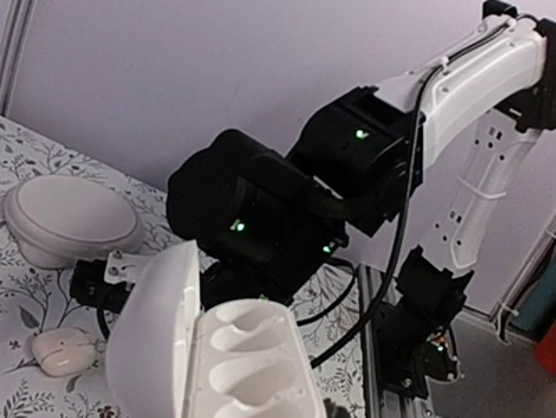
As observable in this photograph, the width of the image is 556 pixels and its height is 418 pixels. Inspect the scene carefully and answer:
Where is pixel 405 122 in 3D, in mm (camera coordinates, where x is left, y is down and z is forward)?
(-85, -57, 305)

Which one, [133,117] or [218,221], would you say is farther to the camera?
[133,117]

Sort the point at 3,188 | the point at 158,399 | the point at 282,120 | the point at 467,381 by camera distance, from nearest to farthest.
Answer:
the point at 158,399
the point at 3,188
the point at 467,381
the point at 282,120

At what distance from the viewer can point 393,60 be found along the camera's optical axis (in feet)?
2.25

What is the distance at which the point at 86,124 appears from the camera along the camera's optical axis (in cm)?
77.8

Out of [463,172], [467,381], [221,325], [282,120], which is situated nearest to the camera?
[221,325]

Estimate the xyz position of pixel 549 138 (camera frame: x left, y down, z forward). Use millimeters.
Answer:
(-456, -113, 698)

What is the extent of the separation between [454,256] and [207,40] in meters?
0.49

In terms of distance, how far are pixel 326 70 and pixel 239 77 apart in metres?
0.14

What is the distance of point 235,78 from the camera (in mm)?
724

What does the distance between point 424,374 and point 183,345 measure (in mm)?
567

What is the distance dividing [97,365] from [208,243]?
217 mm

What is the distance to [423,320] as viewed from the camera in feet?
1.86

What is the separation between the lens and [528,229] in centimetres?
75.4

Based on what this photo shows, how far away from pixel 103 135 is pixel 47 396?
54.4 centimetres

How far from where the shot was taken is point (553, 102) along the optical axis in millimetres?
394

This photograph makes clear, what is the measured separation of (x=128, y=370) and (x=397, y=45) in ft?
2.27

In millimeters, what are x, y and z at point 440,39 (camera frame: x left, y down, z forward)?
(-250, -256, 664)

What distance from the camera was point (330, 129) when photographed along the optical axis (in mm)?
305

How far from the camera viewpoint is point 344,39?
0.68m

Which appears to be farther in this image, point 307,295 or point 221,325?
point 307,295

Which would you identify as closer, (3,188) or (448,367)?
(3,188)

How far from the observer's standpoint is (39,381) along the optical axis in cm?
34.2
